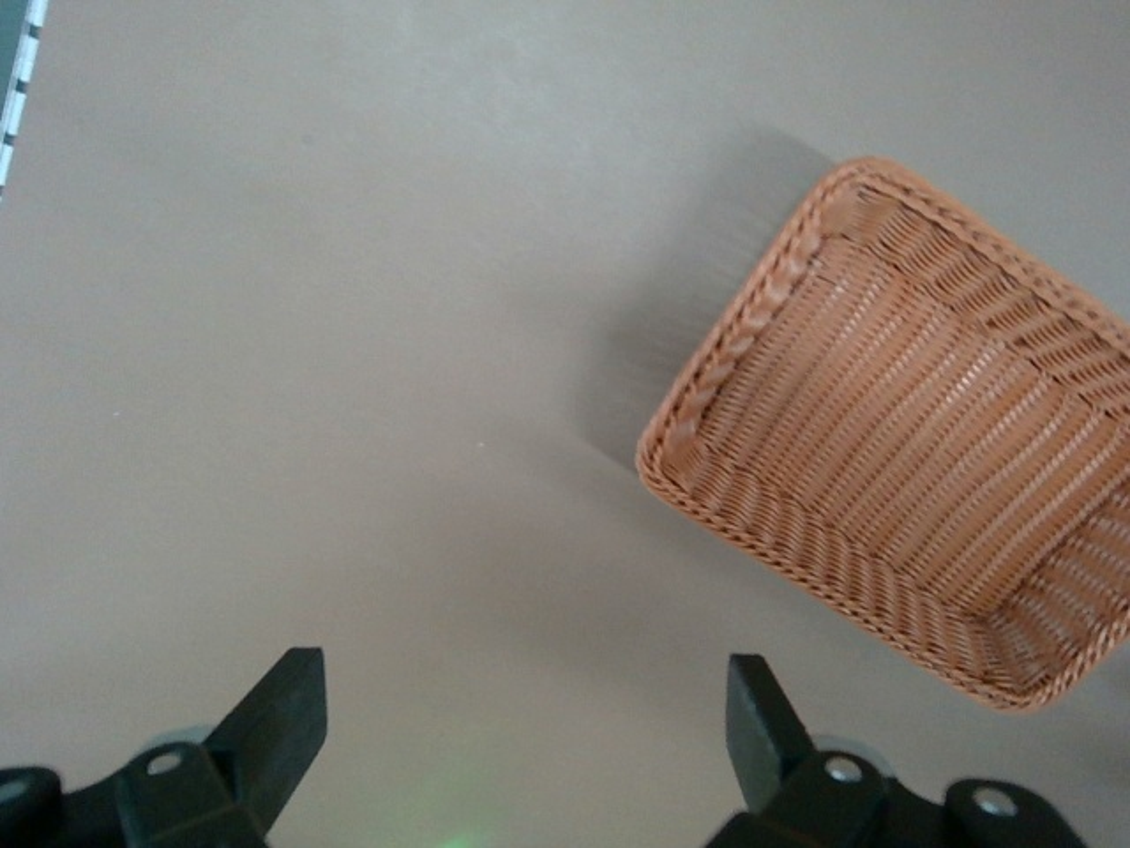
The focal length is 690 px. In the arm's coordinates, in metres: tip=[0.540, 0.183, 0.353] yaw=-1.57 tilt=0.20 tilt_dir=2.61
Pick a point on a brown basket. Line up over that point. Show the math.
Brown basket: at (896, 419)
Spot straight below the gripper: (604, 392)
Gap right in the picture ~ 0.207 m
Gap up in the picture ~ -0.016 m
Picture right, in the arm's axes = (cos(yaw), sin(yaw)) = (cos(-1.57), sin(-1.57)) = (0.001, -1.000)
Picture up, in the arm's axes = (-sin(yaw), cos(yaw)) = (1.000, 0.001)
Move = gap right * picture right + gap up * picture up = 0.207 * (0.001, -1.000) + (-0.016) * (1.000, 0.001) = (-0.016, -0.207) m
Target = tip + move = (0.540, 0.183) + (-0.016, -0.207) = (0.524, -0.024) m
Length of the move = sqrt((-0.016)**2 + (-0.207)**2) = 0.208 m
Already lined up (within 0.02 m)? 0.208 >= 0.02, so no
